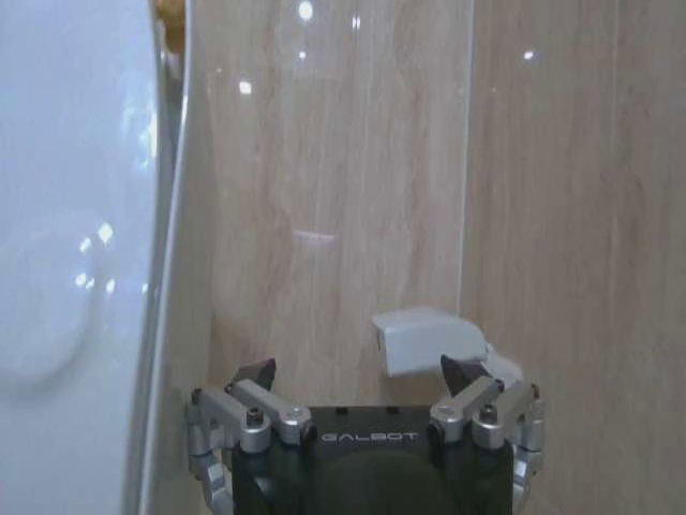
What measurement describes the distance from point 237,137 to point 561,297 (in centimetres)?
42.2

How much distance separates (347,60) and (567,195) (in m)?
0.32

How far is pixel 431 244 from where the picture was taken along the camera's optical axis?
1.608 ft

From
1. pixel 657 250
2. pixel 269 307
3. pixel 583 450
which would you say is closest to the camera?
pixel 657 250

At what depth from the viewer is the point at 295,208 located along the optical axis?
474 millimetres

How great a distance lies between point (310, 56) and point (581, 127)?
34.4cm

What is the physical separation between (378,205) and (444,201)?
0.10m

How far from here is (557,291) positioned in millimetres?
369

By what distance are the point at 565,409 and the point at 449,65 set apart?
0.38 m

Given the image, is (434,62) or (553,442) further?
(434,62)

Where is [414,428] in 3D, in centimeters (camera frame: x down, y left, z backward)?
(4.6, -2.6, -12.8)

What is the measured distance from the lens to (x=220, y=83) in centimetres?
47.5

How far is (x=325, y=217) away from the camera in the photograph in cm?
47.7

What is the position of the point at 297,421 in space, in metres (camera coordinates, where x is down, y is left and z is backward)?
(0.042, 0.017, -0.123)

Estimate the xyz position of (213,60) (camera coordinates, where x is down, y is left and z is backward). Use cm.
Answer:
(-21.0, 18.1, -47.6)

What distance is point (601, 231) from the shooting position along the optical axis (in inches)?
12.38

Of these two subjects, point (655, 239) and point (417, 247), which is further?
point (417, 247)

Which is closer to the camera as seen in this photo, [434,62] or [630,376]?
[630,376]

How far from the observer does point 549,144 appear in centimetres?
38.6

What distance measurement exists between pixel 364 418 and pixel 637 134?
0.30 metres

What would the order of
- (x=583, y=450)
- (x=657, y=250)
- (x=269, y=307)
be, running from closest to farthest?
(x=657, y=250)
(x=583, y=450)
(x=269, y=307)

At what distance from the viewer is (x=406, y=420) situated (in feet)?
0.43

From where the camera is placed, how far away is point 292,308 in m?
0.47
